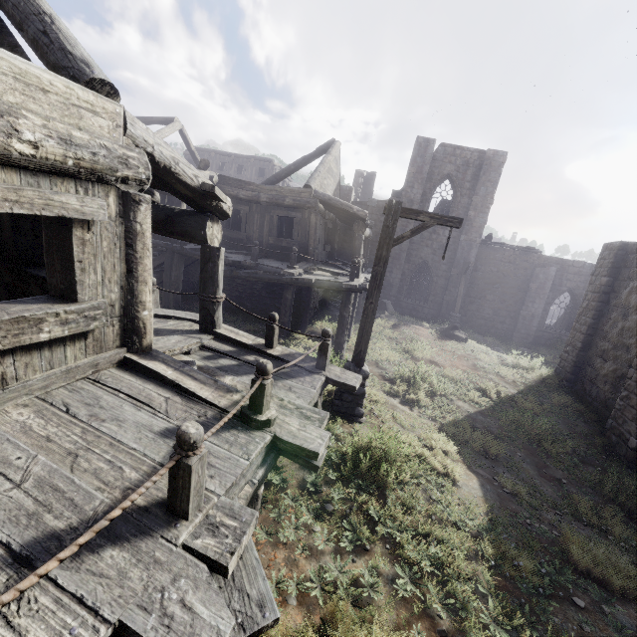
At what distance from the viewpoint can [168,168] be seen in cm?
428

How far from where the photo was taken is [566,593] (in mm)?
4082

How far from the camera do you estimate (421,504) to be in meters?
4.99

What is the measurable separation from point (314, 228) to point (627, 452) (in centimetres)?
1230

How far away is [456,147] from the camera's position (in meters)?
21.7

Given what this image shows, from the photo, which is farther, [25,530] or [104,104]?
[104,104]

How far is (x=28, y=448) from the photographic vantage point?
8.57 feet

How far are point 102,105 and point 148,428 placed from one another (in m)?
3.38

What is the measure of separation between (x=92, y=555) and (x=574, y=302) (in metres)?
28.2

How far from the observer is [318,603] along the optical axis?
3406mm

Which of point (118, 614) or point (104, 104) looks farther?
point (104, 104)

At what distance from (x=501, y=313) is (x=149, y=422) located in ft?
81.2

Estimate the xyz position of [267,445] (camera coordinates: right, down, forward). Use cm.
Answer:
(-60, 148, 372)

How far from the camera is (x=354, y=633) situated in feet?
10.1

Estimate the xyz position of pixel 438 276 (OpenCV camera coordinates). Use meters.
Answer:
(8.74, -3.08, 23.20)

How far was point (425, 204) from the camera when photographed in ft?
73.9

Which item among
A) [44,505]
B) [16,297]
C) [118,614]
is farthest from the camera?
[16,297]

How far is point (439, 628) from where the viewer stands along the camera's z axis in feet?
11.0

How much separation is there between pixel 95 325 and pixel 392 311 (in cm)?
1833

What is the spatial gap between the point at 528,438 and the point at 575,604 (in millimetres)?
5914

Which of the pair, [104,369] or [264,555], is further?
[104,369]

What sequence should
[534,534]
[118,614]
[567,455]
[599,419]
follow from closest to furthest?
[118,614] < [534,534] < [567,455] < [599,419]

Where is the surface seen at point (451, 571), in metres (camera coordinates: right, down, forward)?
(1.62, 3.08, 3.87)
